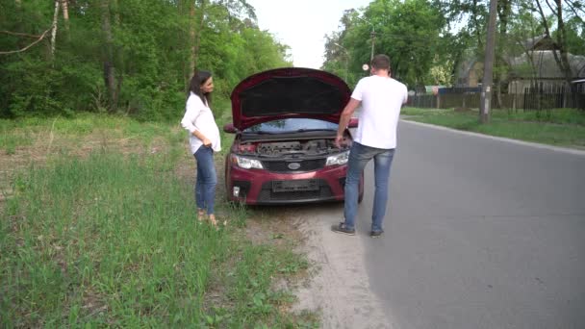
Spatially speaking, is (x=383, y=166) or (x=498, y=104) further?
(x=498, y=104)

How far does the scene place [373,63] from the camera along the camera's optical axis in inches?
192

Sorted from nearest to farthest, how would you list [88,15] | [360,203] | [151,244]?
[151,244]
[360,203]
[88,15]

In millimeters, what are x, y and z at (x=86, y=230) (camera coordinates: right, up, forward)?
(-2066, -660, 4727)

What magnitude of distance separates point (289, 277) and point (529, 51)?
28863mm

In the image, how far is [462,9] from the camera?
101ft

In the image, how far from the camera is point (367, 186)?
7.83m

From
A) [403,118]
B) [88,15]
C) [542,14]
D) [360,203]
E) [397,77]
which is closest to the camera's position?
[360,203]

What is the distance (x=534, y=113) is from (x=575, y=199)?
20.2 meters

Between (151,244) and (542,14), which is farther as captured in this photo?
(542,14)

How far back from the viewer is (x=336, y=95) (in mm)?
6926

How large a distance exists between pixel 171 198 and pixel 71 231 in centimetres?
144

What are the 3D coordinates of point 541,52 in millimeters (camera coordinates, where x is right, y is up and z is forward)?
(14675, 6614, 27859)

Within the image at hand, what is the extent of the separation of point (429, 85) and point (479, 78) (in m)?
12.4

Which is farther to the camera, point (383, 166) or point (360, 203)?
point (360, 203)

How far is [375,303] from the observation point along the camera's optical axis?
344 cm

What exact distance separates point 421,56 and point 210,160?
49.8m

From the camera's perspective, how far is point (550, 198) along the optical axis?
631 cm

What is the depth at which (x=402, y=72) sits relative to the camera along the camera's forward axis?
5388 centimetres

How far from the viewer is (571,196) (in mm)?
6402

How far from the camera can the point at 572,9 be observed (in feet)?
76.7

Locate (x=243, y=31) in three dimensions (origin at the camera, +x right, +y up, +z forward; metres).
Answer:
(-5.77, 15.82, 56.06)

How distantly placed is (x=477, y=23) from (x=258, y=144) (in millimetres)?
28530
